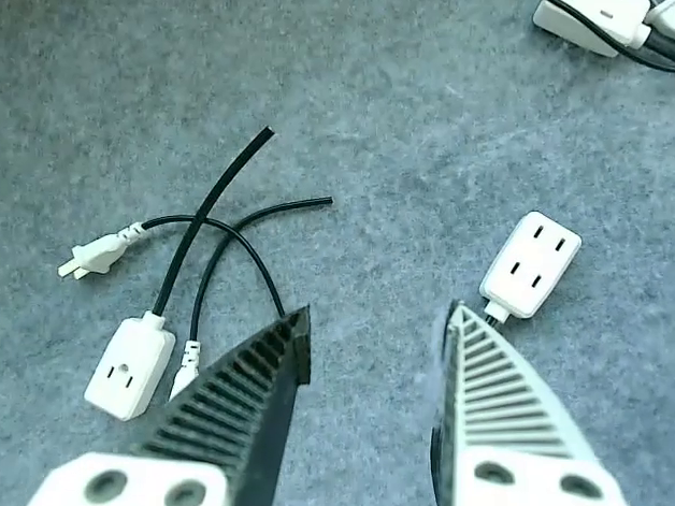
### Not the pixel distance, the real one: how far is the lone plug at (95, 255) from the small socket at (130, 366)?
6.6 centimetres

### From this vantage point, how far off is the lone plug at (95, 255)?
27.4 centimetres

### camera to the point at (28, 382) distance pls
29.0 centimetres

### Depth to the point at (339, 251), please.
27.6 centimetres

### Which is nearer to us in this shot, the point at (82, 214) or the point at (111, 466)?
the point at (111, 466)

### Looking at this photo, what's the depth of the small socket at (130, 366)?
26.2 centimetres

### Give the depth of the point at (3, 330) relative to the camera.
29.5 centimetres

